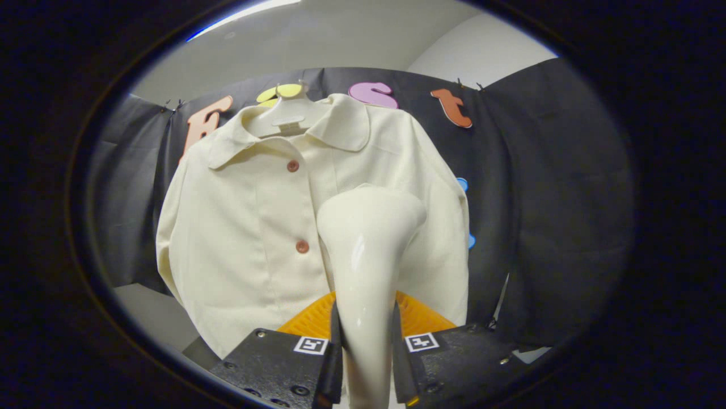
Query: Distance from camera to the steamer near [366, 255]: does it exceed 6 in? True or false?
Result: false
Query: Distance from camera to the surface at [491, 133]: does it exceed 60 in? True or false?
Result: false
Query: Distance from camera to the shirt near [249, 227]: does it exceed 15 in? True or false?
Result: false
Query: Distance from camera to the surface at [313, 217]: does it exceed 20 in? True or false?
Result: false
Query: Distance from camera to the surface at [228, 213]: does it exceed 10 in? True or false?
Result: false
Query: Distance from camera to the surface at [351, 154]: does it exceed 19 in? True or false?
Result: false
